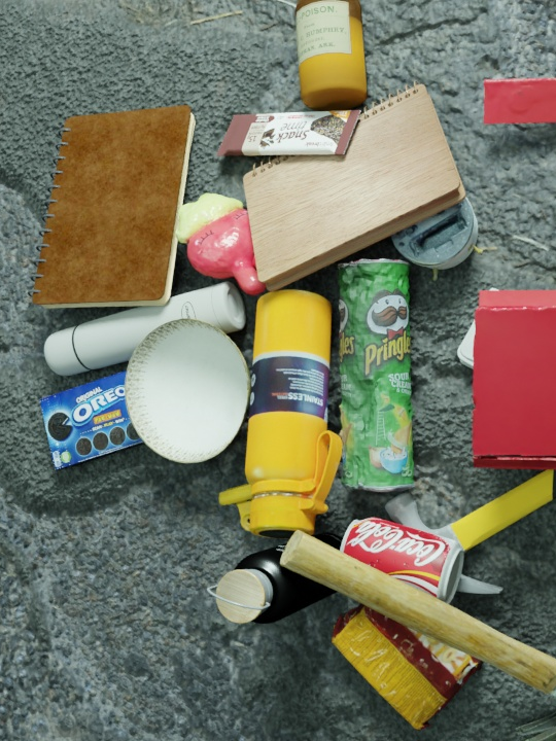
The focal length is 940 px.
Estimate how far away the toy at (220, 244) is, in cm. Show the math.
Edges: (182, 205), (263, 292)
Real size across the view ~ 12.2 cm
Apparent size = sqrt((263 - 182)**2 + (292 - 205)**2) = 119 px
Distance from the camera = focal length * real size / apparent size = 940 * 12.2 / 119 = 96.4 cm
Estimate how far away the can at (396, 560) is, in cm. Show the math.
Edges: (348, 525), (459, 575)
Real size across the view ~ 11.2 cm
Apparent size = sqrt((459 - 348)**2 + (575 - 525)**2) = 122 px
Distance from the camera = focal length * real size / apparent size = 940 * 11.2 / 122 = 86.3 cm
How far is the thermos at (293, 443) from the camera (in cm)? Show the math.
Edges: (293, 290), (293, 530)
Real size across the view ~ 22.9 cm
Apparent size = 530 - 290 = 240 px
Distance from the camera = focal length * real size / apparent size = 940 * 22.9 / 240 = 89.7 cm
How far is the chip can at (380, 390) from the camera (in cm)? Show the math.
Edges: (373, 259), (376, 491)
Real size across the view ~ 22.6 cm
Apparent size = sqrt((376 - 373)**2 + (491 - 259)**2) = 232 px
Distance from the camera = focal length * real size / apparent size = 940 * 22.6 / 232 = 91.6 cm
